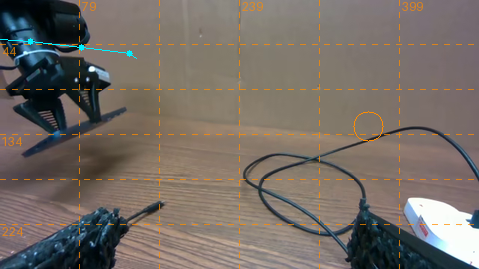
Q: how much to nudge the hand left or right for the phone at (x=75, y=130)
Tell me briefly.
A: About 9.2 inches to the left, I think.
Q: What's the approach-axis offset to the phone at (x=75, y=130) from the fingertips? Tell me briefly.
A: 9.6 inches forward.
